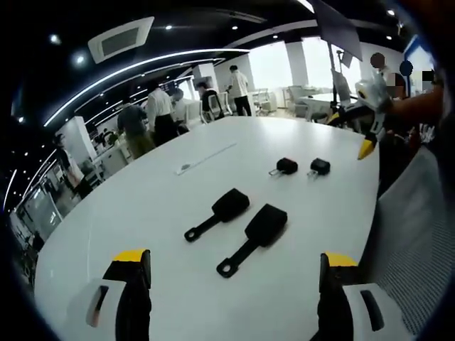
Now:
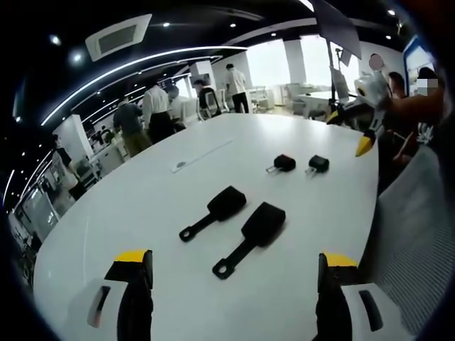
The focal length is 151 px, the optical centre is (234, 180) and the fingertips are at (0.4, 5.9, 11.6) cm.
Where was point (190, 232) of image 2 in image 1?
[195, 233]
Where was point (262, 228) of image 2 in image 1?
[265, 229]
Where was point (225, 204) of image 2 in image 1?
[228, 206]
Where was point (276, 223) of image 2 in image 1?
[278, 224]
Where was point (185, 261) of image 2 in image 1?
[188, 261]
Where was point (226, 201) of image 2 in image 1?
[230, 203]
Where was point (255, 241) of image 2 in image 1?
[258, 241]
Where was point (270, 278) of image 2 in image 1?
[272, 277]
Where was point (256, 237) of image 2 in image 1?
[259, 238]
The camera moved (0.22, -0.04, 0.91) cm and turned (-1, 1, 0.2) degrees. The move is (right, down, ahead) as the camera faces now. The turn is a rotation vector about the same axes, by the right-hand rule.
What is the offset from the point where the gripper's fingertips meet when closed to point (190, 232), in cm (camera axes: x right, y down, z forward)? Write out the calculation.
Match in image 1: (195, 233)
Lens distortion: small
Corrected for the turn = (195, 233) rotated by (1, -1, -0.2) degrees = (193, 230)
Shift in x = 193 − 190 = 3 px, too small to triangulate
Estimated depth ≈ 28.3 cm
Right of the camera ≈ -8.9 cm
Down from the camera ≈ 10.5 cm
Offset = (right, down, depth) − fingertips = (-8.9, 10.5, 28.3) − (0.4, 5.9, 11.6) = (-9.3, 4.6, 16.7) cm
Between the fingers? no
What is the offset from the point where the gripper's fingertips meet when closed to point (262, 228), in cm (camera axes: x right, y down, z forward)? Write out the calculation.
Match in image 1: (265, 229)
Lens distortion: small
Corrected for the turn = (265, 229) rotated by (1, -1, -0.2) degrees = (262, 226)
Shift in y = 226 − 228 = -2 px, too small to triangulate
Estimated depth ≈ 23.7 cm
Right of the camera ≈ 4.6 cm
Down from the camera ≈ 7.9 cm
Offset = (right, down, depth) − fingertips = (4.6, 7.9, 23.7) − (0.4, 5.9, 11.6) = (4.2, 2.0, 12.1) cm
Between the fingers? no
